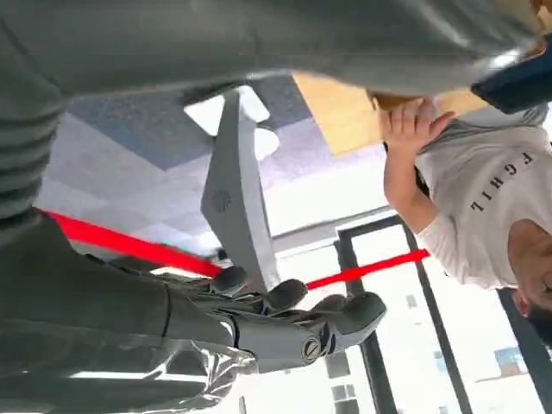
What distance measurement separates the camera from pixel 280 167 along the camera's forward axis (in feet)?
7.549

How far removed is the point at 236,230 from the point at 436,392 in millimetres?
2482

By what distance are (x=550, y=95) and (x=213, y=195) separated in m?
1.213

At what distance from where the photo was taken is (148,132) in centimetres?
178.5

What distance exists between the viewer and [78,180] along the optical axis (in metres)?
2.023

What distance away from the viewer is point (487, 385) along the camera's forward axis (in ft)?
8.893

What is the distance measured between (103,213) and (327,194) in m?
1.528

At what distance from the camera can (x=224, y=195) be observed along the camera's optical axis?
4.938 ft

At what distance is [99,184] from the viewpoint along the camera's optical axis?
2.096 metres

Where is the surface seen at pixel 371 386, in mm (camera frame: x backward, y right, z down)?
(-3134, 814, 1536)

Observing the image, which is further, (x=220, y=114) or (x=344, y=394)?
(x=344, y=394)

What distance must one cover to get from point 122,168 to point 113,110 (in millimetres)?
455

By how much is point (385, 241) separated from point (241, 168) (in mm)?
2304

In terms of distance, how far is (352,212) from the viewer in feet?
10.498

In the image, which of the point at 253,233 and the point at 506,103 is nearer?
the point at 506,103

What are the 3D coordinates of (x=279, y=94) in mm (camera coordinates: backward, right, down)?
(-1689, 14, -509)

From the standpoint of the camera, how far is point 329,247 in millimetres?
3632

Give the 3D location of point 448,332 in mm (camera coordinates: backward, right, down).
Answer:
(-2945, 1388, 1013)

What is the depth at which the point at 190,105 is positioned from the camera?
64.90 inches

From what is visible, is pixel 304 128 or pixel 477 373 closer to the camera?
pixel 304 128

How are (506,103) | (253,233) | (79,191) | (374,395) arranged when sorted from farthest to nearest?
(374,395) > (79,191) > (253,233) > (506,103)

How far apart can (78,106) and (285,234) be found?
2155 millimetres

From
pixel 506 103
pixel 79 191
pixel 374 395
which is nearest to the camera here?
pixel 506 103
